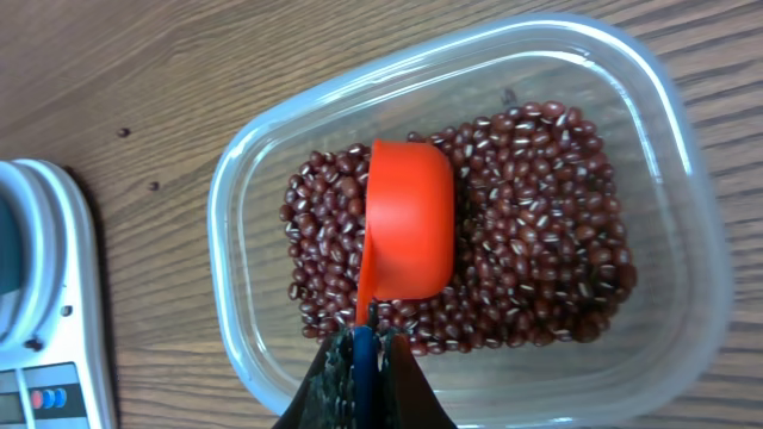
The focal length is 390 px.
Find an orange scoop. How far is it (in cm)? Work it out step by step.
Position in the image: (407, 263)
Edges: (403, 298), (417, 143)
Span in pixels = √((417 - 403)² + (298 - 143)²) = 156 px
Real span ≈ 5.8 cm
Depth = focal length · real span / span in pixels = 390 · 5.8 / 156 = 14.5 cm
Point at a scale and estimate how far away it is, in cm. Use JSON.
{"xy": [56, 395], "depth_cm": 27.3}
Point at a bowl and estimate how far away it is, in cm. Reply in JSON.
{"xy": [669, 346], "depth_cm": 15.2}
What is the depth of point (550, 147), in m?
0.144
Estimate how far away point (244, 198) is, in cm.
15.7
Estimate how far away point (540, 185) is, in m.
0.148
